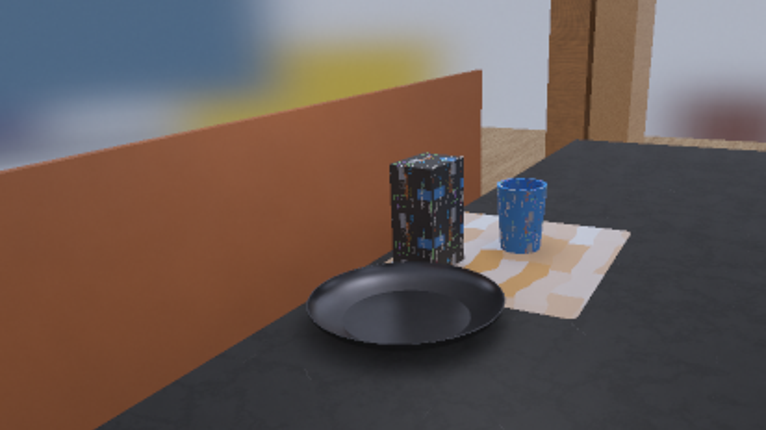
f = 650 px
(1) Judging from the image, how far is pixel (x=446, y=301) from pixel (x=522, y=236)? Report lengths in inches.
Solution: 9
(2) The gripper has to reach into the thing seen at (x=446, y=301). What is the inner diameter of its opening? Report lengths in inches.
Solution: 10
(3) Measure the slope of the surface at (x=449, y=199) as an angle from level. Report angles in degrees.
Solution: 90
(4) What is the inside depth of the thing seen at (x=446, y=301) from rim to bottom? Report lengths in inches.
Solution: 1
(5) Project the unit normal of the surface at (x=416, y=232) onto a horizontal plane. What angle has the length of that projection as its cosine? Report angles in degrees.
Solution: 0
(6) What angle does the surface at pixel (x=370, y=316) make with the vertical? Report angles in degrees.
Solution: 90
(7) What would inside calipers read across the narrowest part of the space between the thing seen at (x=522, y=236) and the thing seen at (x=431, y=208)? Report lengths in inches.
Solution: 3
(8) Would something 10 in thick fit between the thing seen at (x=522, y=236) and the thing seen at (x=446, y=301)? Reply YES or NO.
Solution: NO
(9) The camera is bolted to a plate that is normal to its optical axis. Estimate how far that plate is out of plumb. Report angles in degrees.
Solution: 17
